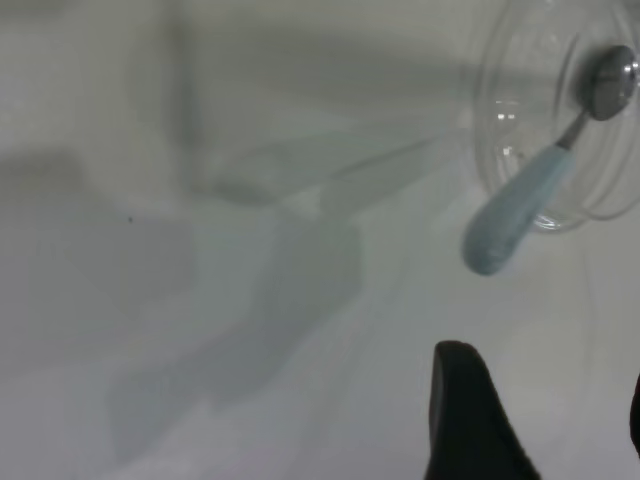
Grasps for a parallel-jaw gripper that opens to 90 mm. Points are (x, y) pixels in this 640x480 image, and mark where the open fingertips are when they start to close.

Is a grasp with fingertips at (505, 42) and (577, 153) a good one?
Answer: No

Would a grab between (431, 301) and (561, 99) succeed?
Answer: Yes

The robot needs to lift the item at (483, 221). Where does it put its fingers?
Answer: [[424, 167], [535, 233]]

